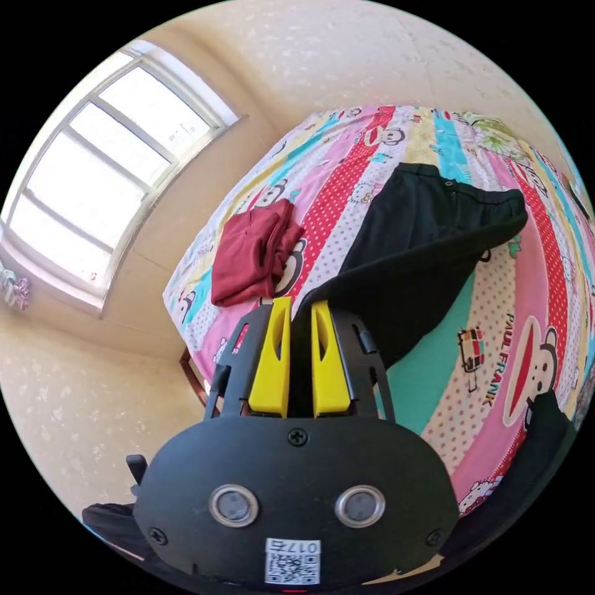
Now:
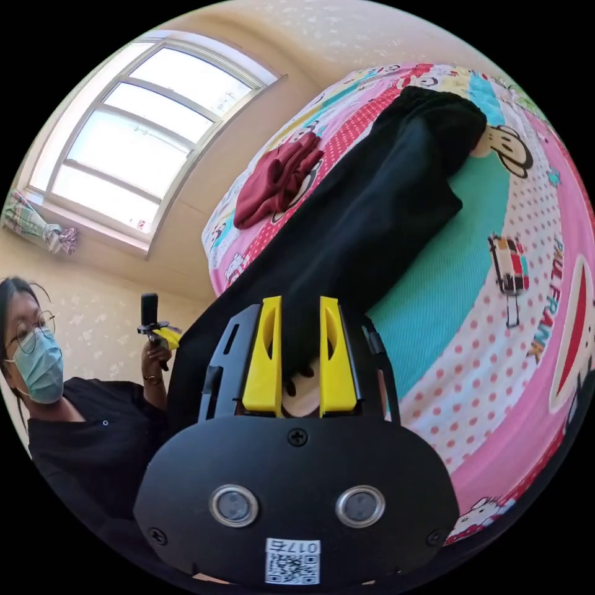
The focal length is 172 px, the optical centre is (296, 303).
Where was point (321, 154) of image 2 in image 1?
[302, 231]
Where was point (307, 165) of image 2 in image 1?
[290, 244]
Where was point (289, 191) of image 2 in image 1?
[275, 275]
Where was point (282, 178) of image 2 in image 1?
[267, 259]
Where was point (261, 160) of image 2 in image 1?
[230, 223]
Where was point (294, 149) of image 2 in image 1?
[272, 221]
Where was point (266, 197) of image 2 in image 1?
[253, 282]
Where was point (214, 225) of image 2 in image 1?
[178, 288]
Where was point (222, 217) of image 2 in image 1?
[188, 281]
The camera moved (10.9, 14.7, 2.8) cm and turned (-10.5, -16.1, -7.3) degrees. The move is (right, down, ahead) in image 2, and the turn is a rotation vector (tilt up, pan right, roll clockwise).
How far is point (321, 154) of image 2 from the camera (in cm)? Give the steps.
In image 1: (302, 231)
Lens distortion: too large to triangulate
Depth ≈ 39.4 cm
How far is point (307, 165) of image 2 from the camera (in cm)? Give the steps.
In image 1: (290, 244)
Lens distortion: too large to triangulate
Depth ≈ 40.6 cm
